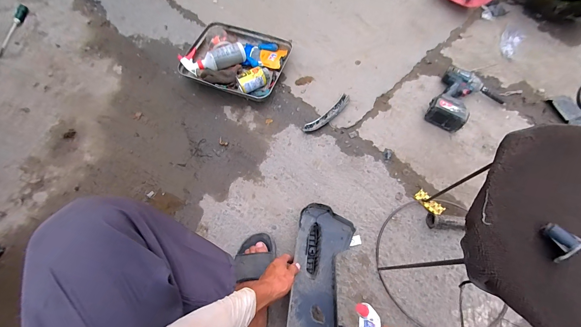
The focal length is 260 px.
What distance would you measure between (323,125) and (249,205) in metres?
0.361

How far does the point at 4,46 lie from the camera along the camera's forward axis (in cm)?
104.4

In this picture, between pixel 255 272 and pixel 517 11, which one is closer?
pixel 255 272

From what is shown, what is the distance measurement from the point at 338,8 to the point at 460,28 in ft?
1.595

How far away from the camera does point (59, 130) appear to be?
93.2 cm

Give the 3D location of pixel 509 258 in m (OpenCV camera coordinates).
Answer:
(0.256, 0.111, 0.304)

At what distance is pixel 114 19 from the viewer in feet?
3.676

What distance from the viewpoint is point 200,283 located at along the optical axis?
451 millimetres

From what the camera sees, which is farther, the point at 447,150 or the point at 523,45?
the point at 523,45

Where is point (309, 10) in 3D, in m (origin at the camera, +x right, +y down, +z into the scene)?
(0.078, -0.636, 1.084)

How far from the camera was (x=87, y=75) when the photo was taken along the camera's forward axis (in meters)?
1.014

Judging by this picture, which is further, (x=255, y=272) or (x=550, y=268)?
(x=255, y=272)

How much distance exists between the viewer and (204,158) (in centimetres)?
86.5

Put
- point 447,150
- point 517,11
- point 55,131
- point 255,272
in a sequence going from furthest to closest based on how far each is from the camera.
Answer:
point 517,11 → point 55,131 → point 447,150 → point 255,272

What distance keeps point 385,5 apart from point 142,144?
3.613 feet

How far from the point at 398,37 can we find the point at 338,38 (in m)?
0.235

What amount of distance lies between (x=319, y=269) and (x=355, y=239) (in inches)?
5.88

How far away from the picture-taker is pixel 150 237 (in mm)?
367

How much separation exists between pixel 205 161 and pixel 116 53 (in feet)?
2.097

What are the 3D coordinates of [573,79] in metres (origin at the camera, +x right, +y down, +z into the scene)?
(0.988, -0.293, 0.910)

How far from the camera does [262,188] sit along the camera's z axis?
2.666 feet

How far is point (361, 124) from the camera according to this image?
35.26 inches

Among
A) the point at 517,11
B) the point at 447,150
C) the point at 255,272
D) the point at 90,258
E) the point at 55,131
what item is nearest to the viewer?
the point at 90,258
